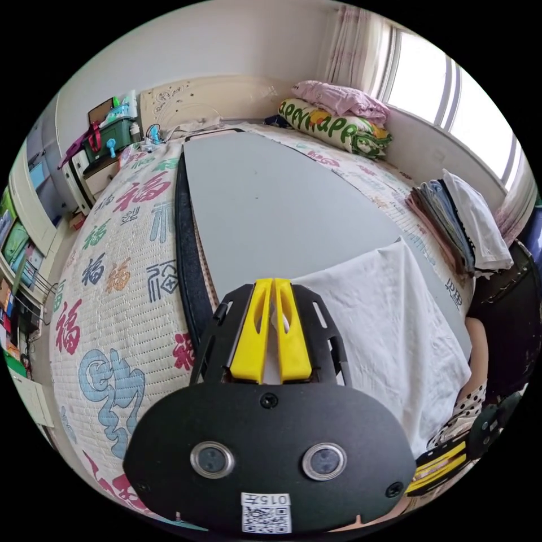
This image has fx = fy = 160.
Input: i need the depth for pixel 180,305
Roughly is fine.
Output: That's 13 inches.
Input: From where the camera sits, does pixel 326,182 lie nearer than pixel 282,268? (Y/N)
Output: N
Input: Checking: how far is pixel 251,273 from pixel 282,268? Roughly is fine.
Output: 3 inches
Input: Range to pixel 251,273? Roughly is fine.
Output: Maybe 14 inches.
